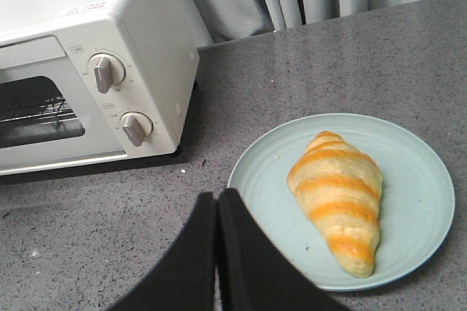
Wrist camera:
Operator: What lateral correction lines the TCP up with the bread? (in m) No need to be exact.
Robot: right: 0.10
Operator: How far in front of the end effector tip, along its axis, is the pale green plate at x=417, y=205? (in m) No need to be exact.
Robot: 0.19
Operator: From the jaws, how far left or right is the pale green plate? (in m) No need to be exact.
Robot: right: 0.18
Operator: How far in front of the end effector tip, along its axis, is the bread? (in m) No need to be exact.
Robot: 0.19
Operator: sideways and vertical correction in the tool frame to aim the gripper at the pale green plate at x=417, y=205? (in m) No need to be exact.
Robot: right: 0.18, down: 0.13
